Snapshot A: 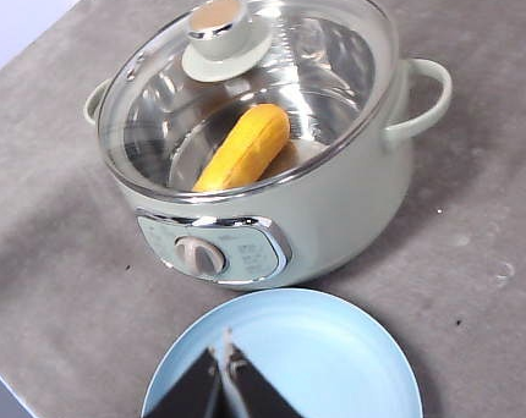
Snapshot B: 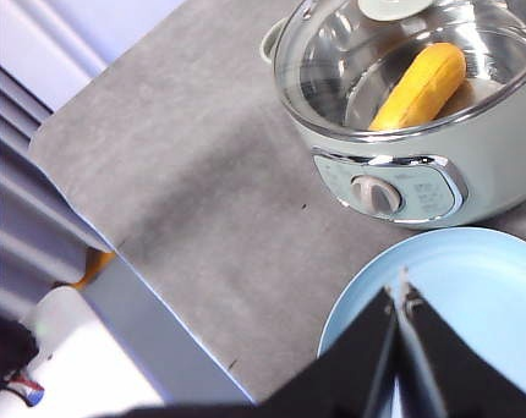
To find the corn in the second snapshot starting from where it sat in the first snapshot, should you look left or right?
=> Right.
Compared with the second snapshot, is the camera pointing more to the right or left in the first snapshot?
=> Right.
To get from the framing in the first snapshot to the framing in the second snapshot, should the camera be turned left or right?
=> Left.
